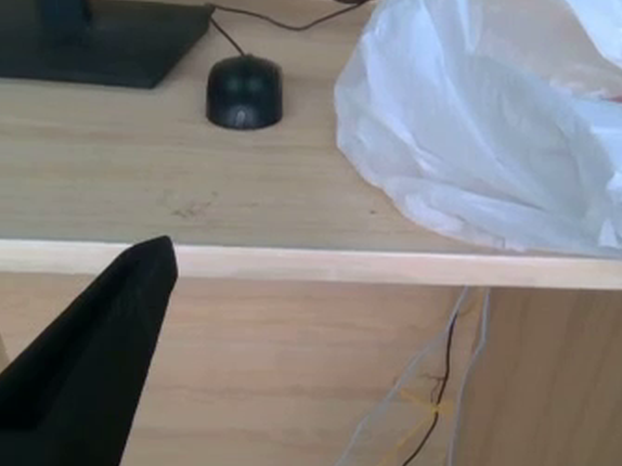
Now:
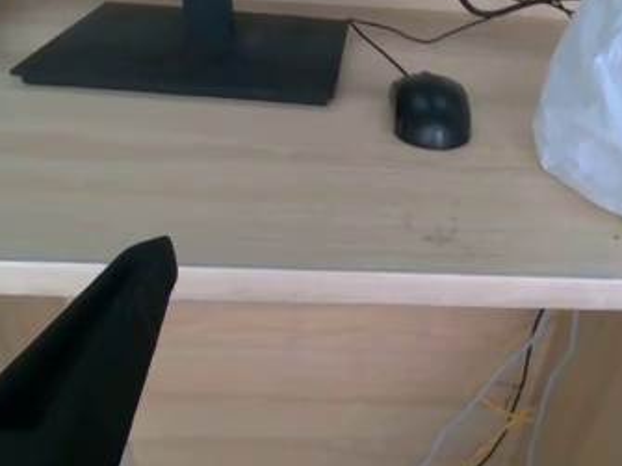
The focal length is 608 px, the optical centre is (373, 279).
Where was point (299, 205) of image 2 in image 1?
[61, 179]
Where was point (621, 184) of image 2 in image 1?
[394, 161]
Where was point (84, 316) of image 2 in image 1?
on the gripper
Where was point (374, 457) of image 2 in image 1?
[307, 449]
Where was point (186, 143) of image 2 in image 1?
out of view
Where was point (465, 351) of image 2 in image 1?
[387, 343]
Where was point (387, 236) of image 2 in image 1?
[132, 209]
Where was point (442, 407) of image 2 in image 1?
[371, 399]
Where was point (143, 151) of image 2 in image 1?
out of view
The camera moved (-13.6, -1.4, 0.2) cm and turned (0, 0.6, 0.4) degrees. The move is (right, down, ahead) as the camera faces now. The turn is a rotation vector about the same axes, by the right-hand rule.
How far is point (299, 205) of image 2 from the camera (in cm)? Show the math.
In image 1: (61, 179)
Lens distortion: small
Without the rotation = (61, 179) rotated by (0, -0.6, -0.4) degrees = (52, 181)
Shift in x = 52 - 299 = -247 px
Pixels from centre = 52 - 373 = -321 px
Depth = (focal length · move right - pixels from centre · move ahead) / shift = (608 · (-13.6) - (-321) · 0.2) / (-247) = (-8268.8 - (-64.2)) / (-247) = -8204.6 / (-247) = 33.2 cm
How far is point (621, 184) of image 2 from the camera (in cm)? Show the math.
In image 1: (394, 161)
Lens distortion: small
Without the rotation = (394, 161) rotated by (0, -0.6, -0.4) degrees = (387, 161)
Shift in x = 387 - 621 = -234 px
Pixels from centre = 387 - 373 = 14 px
Depth = (focal length · move right - pixels from centre · move ahead) / shift = (608 · (-13.6) - 14 · 0.2) / (-234) = (-8268.8 - 2.8) / (-234) = -8271.6 / (-234) = 35.3 cm
